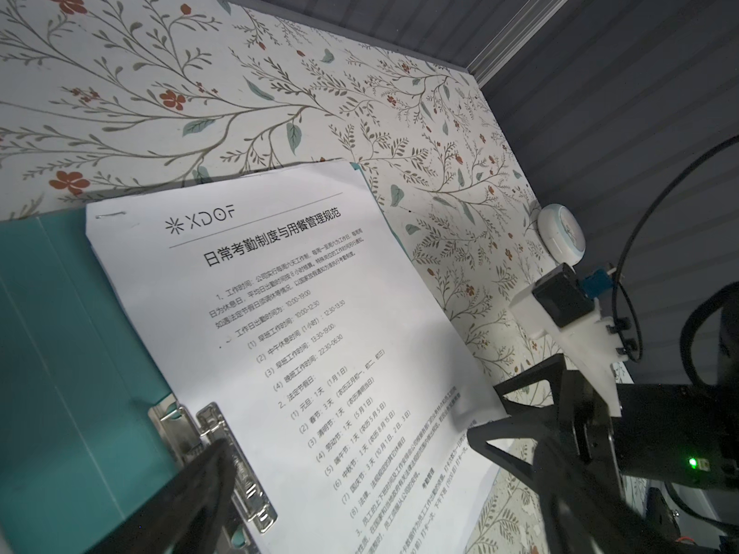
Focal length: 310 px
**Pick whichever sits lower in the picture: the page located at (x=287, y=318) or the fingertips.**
The fingertips are lower in the picture.

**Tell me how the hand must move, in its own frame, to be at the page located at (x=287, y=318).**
The gripper should go 6.3 centimeters left, 3.3 centimeters down and 12.1 centimeters forward.

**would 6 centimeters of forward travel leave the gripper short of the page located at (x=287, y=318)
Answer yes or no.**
yes

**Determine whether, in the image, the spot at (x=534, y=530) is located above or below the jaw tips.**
The spot at (x=534, y=530) appears below the jaw tips in the image.

